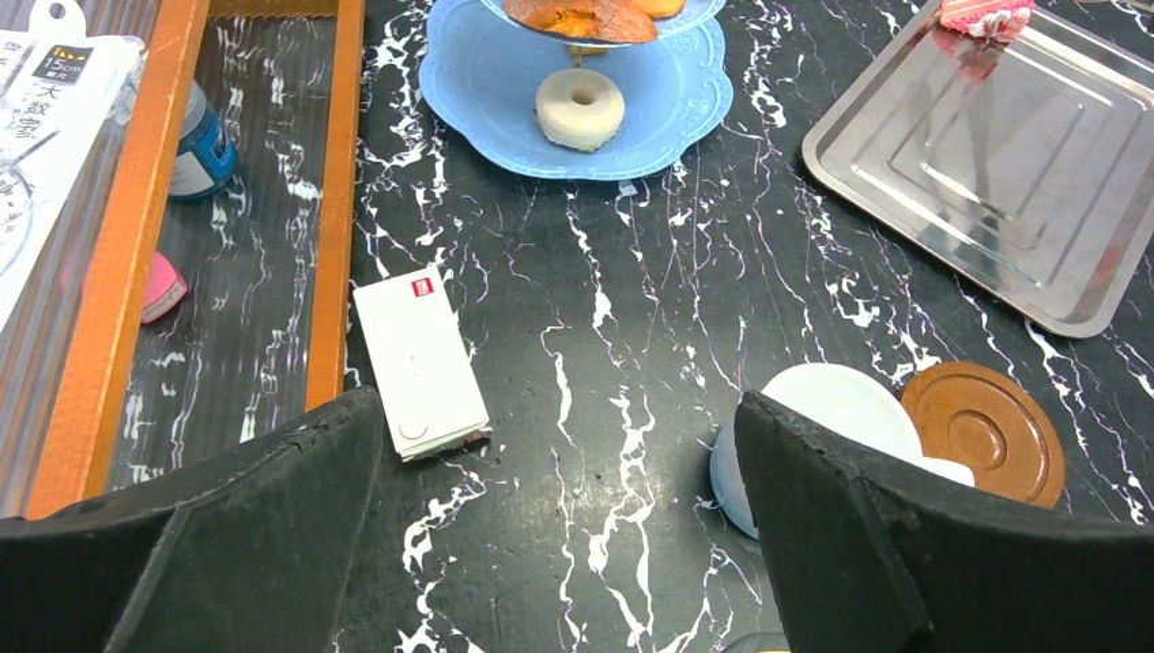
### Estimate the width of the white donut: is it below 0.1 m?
yep

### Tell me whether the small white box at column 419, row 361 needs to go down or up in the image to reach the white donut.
up

